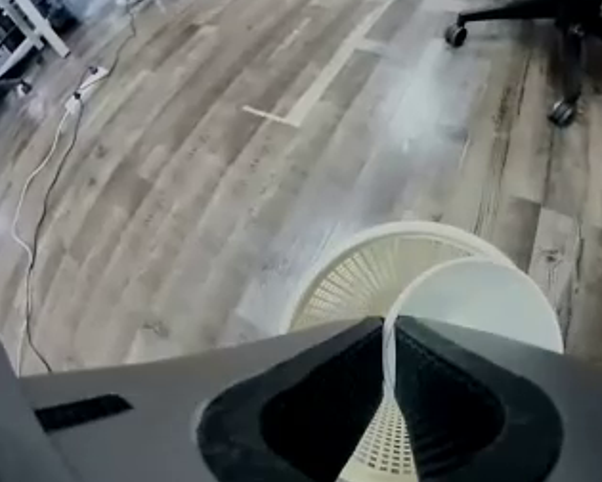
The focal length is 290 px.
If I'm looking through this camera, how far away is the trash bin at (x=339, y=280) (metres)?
It's 0.339 m away.
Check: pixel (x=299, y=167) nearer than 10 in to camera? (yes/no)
No
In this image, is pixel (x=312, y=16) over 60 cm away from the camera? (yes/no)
Yes
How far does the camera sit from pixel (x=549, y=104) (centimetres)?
The camera is 49.2 cm from pixel (x=549, y=104).
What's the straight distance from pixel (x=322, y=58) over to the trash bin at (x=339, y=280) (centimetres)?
That's roughly 70.7 cm.
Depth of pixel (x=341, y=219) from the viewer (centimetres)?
It's roughly 59.4 cm from the lens.
